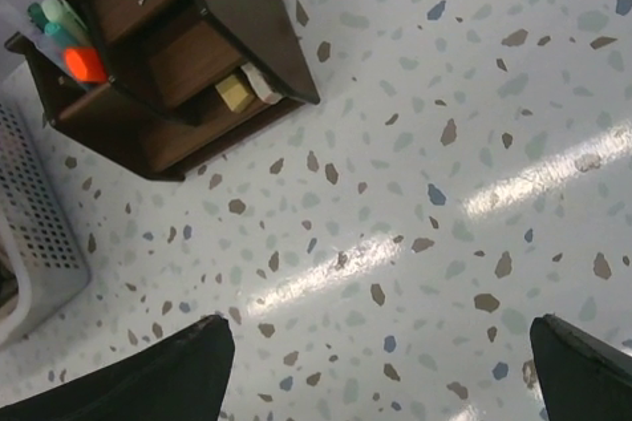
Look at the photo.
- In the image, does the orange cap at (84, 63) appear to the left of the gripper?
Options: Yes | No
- Yes
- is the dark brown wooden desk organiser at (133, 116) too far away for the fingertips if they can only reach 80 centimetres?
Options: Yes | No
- No
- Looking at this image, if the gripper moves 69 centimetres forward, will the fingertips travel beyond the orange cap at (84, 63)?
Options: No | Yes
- Yes
